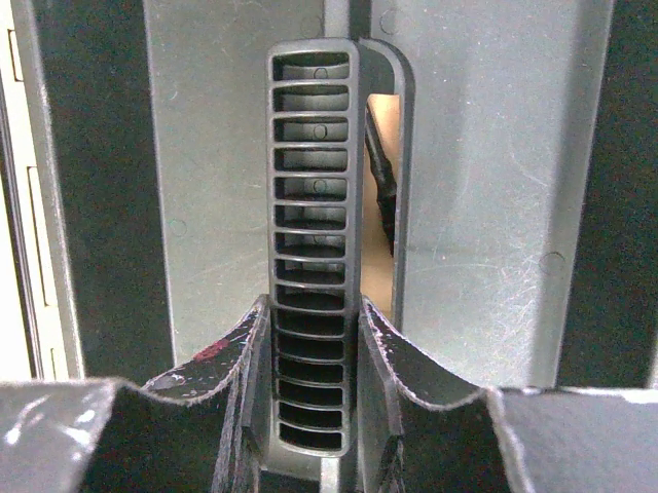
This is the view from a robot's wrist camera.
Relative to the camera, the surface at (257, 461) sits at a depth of 89 mm.
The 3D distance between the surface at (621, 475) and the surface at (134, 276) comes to 182 mm.
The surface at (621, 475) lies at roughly 30 mm from the camera.
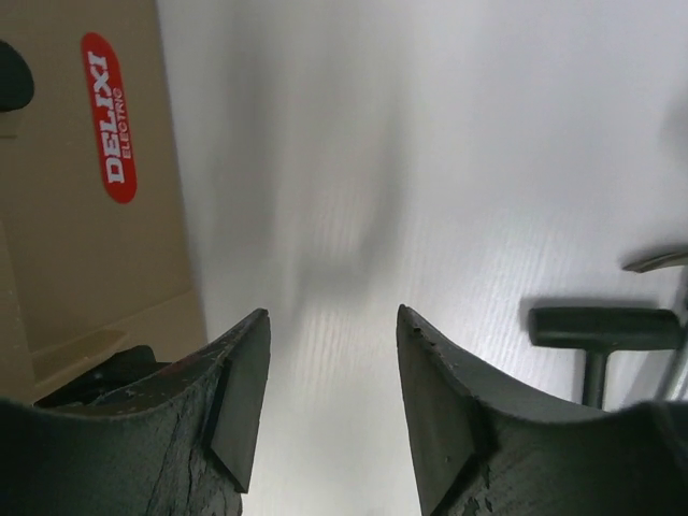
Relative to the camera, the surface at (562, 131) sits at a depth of 226 mm.
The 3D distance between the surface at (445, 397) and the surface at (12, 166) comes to 158 mm.
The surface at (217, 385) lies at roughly 88 mm from the camera.
